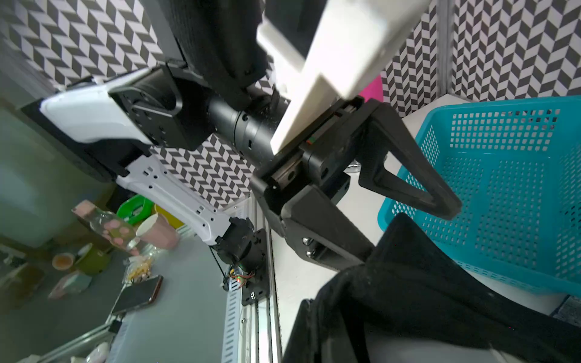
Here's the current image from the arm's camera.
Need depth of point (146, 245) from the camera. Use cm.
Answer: ~73.3 centimetres.
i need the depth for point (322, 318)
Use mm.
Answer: ~70 millimetres.
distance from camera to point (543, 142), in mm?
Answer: ~399 millimetres.
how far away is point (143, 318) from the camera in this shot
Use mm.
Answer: ~565 millimetres.
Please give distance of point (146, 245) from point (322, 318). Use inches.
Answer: ~35.0 inches.
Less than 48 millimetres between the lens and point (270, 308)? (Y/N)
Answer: N.
